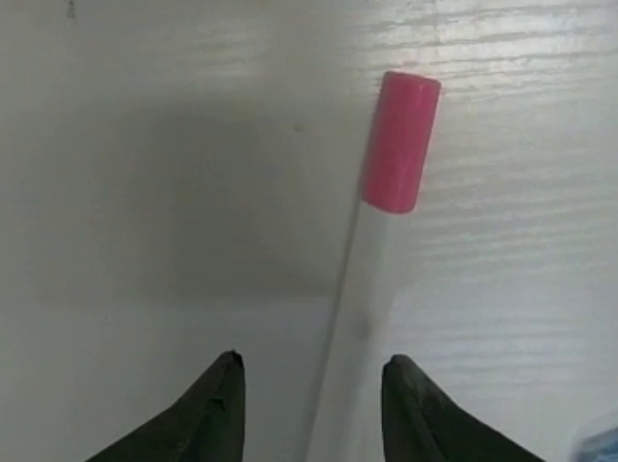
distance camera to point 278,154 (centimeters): 16.1
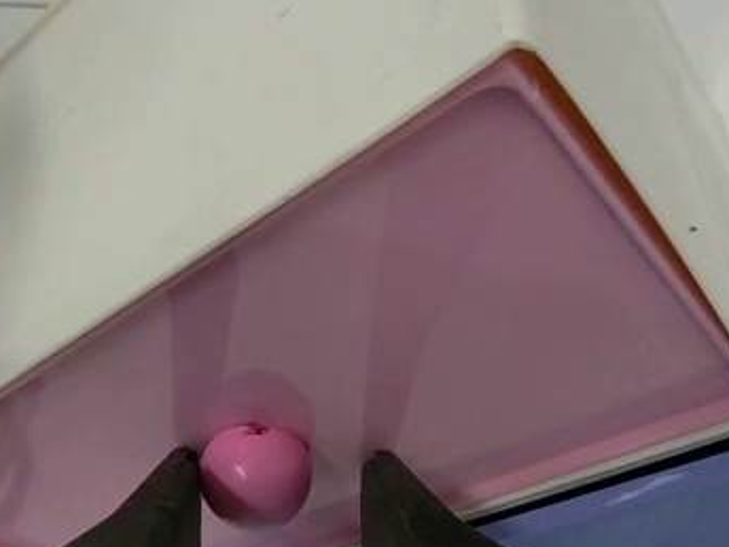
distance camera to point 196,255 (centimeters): 10.5
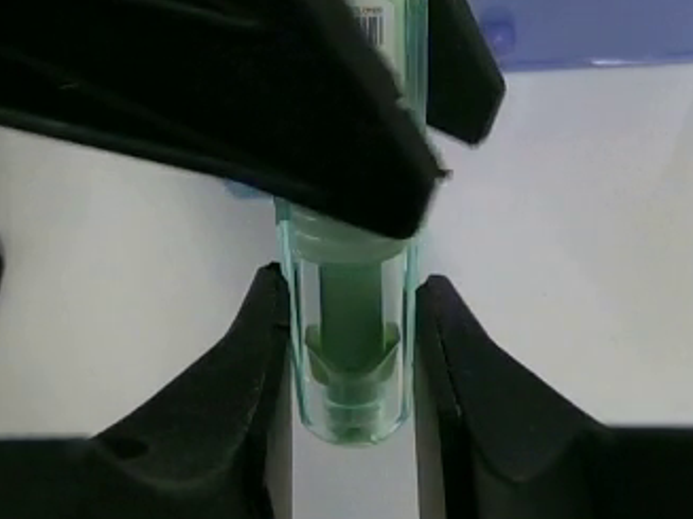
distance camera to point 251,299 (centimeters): 13.1
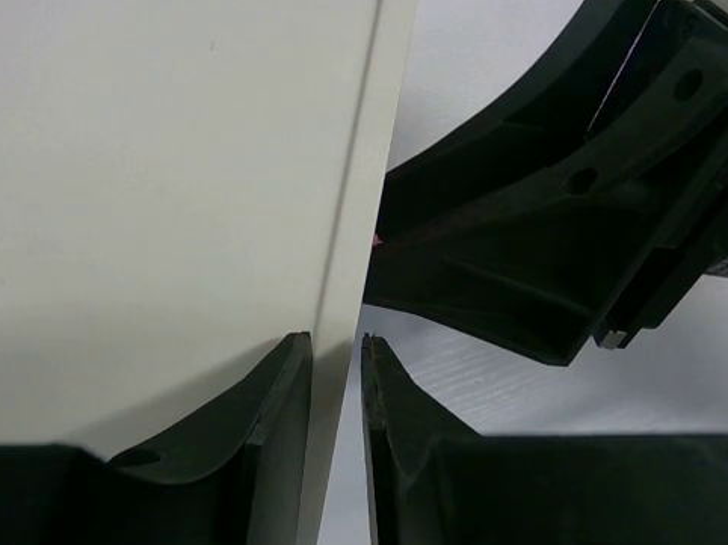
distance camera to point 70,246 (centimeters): 13.8
